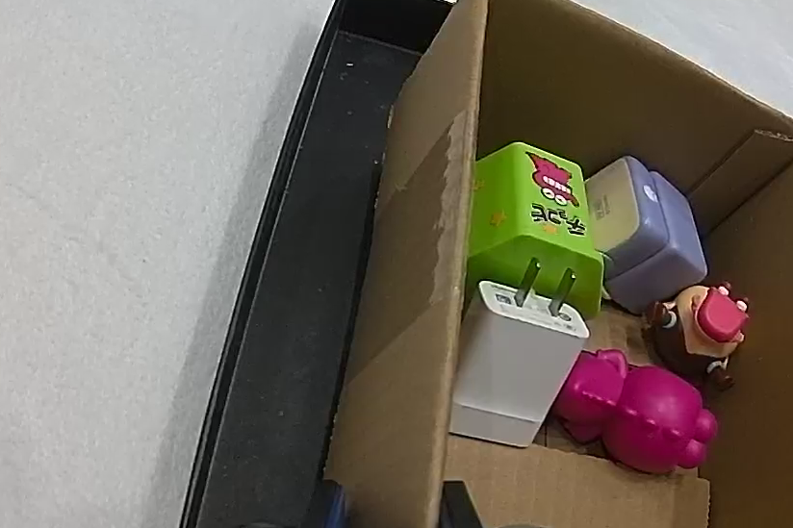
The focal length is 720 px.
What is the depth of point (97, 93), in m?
0.253
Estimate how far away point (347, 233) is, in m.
0.254
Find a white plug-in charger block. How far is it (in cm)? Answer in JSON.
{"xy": [522, 351], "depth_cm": 20.5}
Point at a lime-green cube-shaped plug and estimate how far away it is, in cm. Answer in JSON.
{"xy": [526, 195], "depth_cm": 21.3}
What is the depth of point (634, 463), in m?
0.227
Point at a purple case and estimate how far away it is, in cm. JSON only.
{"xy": [660, 261], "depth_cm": 23.9}
